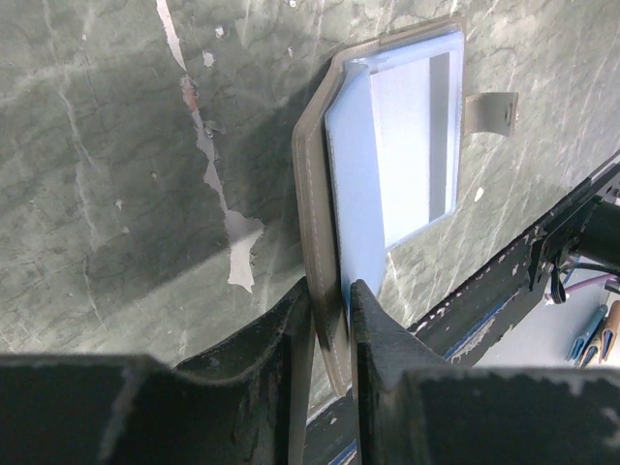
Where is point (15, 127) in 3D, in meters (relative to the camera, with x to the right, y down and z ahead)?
(-0.073, -0.026, 0.111)

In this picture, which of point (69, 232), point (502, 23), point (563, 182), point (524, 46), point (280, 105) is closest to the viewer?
point (69, 232)

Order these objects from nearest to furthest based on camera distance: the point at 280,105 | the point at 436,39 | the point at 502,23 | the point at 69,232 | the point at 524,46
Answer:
the point at 69,232 → the point at 280,105 → the point at 436,39 → the point at 502,23 → the point at 524,46

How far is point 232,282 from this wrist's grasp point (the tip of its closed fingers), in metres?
0.046

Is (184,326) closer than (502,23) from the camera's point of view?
Yes

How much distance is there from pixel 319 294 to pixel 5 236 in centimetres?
8.7

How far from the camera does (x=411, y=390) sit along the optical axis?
34 millimetres

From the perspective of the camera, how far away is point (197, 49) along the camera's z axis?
130 millimetres

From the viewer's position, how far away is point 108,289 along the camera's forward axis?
142 mm

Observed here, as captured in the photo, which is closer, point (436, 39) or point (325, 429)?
point (436, 39)

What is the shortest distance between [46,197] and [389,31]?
139mm

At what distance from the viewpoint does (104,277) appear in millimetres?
140

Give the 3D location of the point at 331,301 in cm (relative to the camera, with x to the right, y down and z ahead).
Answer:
(0.7, 2.2, 13.5)

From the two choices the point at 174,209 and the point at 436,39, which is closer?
the point at 174,209

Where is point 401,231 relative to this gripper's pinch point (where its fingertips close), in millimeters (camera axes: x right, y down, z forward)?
(39, -19, 64)

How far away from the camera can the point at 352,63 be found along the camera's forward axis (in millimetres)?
163

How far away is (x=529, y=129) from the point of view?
28.4 centimetres

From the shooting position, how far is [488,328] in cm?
36.7

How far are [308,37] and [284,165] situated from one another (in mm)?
47

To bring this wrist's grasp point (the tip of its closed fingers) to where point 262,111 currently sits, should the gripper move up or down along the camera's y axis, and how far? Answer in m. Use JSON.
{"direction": "up", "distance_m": 0.061}

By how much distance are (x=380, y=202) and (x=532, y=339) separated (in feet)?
1.385

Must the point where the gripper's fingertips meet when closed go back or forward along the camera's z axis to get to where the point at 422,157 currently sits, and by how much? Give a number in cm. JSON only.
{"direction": "forward", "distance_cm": 5.1}

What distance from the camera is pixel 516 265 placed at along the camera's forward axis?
36.6 centimetres

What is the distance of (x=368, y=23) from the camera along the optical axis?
0.164m

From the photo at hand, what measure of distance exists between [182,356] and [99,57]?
0.364 ft

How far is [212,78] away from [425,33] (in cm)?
10.5

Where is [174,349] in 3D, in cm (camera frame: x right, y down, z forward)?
(-5.2, 4.6, 16.8)
